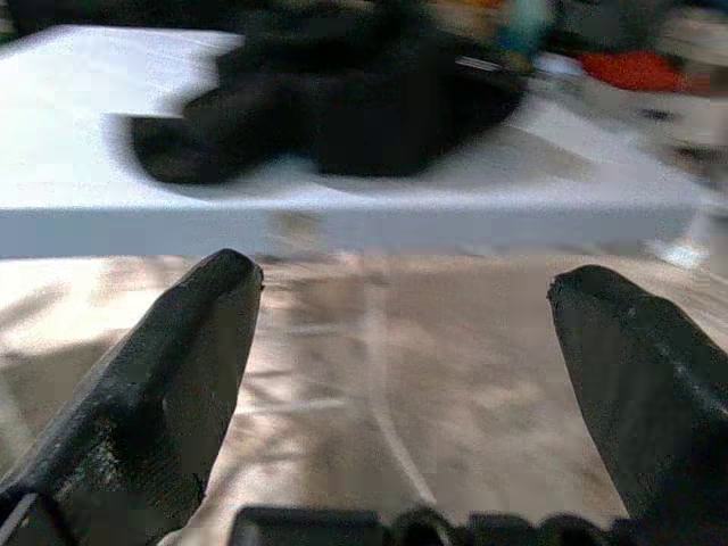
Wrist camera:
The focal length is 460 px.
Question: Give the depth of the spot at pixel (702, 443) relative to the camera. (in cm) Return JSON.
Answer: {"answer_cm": 6.1}

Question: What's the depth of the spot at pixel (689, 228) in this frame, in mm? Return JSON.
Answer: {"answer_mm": 419}

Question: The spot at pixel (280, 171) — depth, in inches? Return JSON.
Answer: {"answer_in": 14.9}

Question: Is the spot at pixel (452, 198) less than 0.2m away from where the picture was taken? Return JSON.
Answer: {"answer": false}

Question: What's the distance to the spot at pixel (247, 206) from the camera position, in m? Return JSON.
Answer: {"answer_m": 0.334}

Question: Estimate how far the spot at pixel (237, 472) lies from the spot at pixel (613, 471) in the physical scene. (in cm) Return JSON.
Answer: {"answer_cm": 97.6}

